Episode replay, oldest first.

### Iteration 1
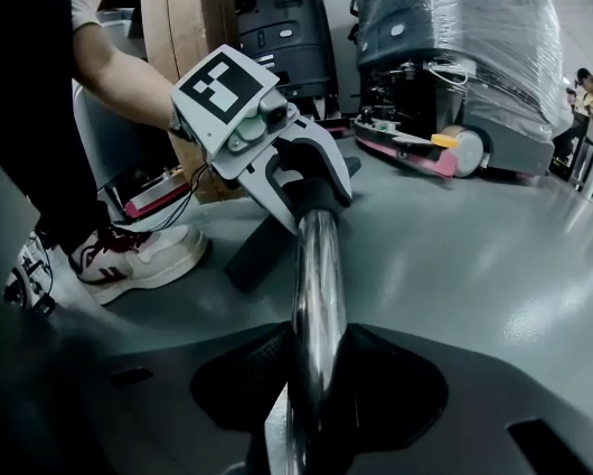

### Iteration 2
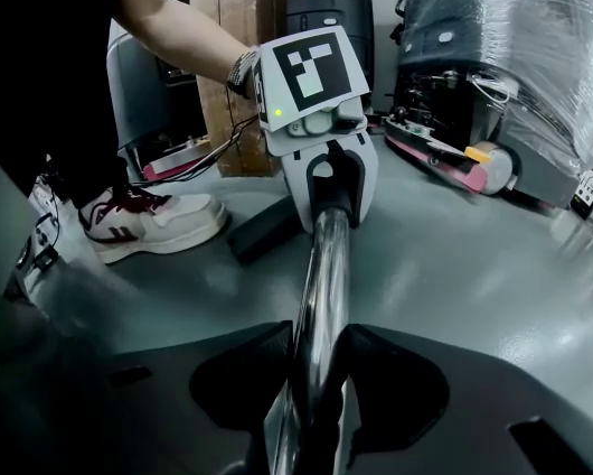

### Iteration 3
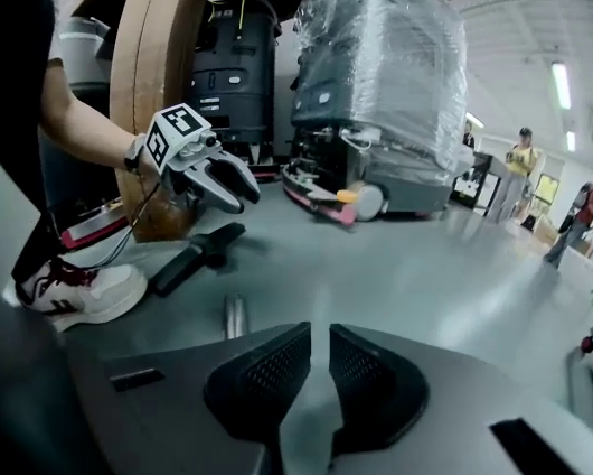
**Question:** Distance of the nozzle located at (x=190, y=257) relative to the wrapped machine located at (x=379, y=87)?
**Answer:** A straight line from the wrapped machine located at (x=379, y=87) to the nozzle located at (x=190, y=257) would be 64.1 cm long.

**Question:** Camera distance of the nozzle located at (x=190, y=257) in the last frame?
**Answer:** The picture puts the nozzle located at (x=190, y=257) in the last frame at a depth of 31.4 cm.

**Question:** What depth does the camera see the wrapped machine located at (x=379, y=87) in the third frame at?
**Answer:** The estimated depth of the wrapped machine located at (x=379, y=87) in the third frame from the camera is 35.5 cm.

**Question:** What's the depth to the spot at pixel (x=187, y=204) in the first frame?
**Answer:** The distance from the camera to the spot at pixel (x=187, y=204) in the first frame is 45.4 cm.

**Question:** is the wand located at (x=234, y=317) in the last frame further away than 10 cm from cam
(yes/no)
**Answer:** Yes.

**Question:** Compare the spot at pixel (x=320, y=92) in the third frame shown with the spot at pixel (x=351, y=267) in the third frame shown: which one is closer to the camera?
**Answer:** Measured from the camera, the closer of the spot at pixel (x=320, y=92) in the third frame shown and the spot at pixel (x=351, y=267) in the third frame shown is the spot at pixel (x=351, y=267) in the third frame shown.

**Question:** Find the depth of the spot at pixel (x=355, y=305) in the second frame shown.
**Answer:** The camera is separated from the spot at pixel (x=355, y=305) in the second frame shown by 15.5 cm.

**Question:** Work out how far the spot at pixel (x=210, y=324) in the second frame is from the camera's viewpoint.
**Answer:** The estimated depth of the spot at pixel (x=210, y=324) in the second frame from the camera is 15.5 cm.

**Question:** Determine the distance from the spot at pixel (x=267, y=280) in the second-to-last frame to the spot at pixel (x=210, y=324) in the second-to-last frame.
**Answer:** Taking depth into account, the spot at pixel (x=267, y=280) in the second-to-last frame and the spot at pixel (x=210, y=324) in the second-to-last frame are 7.6 cm apart.

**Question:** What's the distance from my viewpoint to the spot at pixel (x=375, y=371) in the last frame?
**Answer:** Judging by eye, the spot at pixel (x=375, y=371) in the last frame is 5.9 cm from the camera.

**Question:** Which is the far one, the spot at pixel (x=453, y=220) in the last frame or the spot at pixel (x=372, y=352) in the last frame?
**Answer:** Depth comparison of the spot at pixel (x=453, y=220) in the last frame and the spot at pixel (x=372, y=352) in the last frame: the farther is the spot at pixel (x=453, y=220) in the last frame.

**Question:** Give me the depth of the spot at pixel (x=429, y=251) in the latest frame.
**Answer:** The spot at pixel (x=429, y=251) in the latest frame lies at roughly 44.0 cm from the camera.

